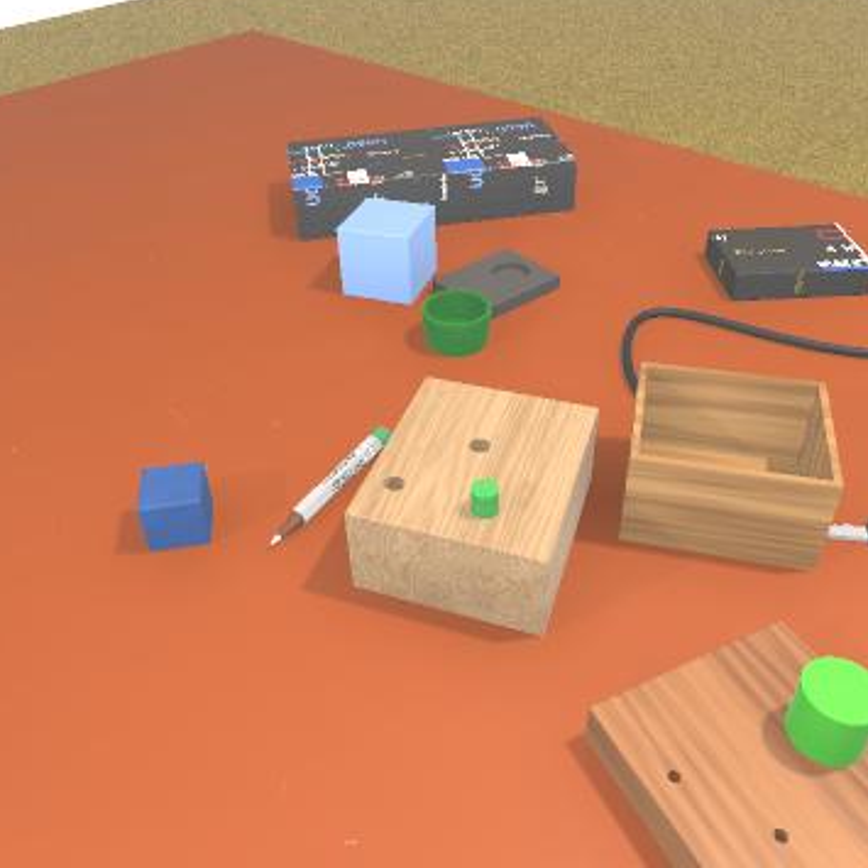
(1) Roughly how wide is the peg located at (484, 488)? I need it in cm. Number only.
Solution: 1.2
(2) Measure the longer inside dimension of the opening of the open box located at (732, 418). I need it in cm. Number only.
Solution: 8.0
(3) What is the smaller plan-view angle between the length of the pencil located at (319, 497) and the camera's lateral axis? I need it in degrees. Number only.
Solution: 58
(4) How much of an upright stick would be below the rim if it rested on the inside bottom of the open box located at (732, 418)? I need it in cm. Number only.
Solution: 4.8
